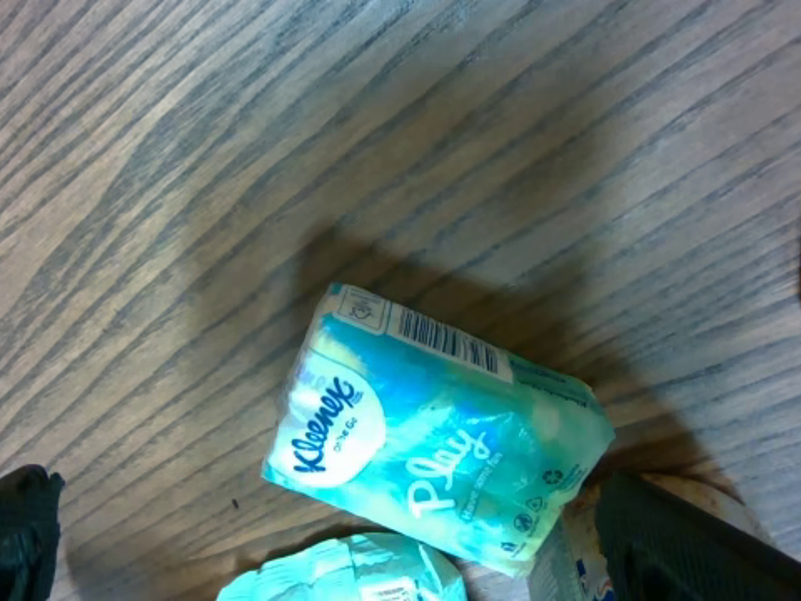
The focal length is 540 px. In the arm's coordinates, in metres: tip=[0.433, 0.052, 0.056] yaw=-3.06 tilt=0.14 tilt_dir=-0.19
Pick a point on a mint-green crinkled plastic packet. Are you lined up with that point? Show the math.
Mint-green crinkled plastic packet: pixel (439, 436)
Where the gripper would land: (360, 392)
Error right in the picture ~ 0.018 m
Error up in the picture ~ -0.011 m
Picture right, in the arm's axes = (cos(yaw), sin(yaw)) = (cos(-3.06), sin(-3.06)) = (-0.997, -0.082)
Picture up, in the arm's axes = (-sin(yaw), cos(yaw)) = (0.082, -0.997)
Move = error right * picture right + error up * picture up = 0.018 * (-0.997, -0.082) + (-0.011) * (0.082, -0.997) = (-0.019, 0.009) m
Target = tip + move = (0.433, 0.052) + (-0.019, 0.009) = (0.414, 0.061) m
Length of the move = sqrt((-0.019)**2 + 0.009**2) = 0.021 m
Lined up (within 0.02 m)? 0.021 >= 0.02, so no
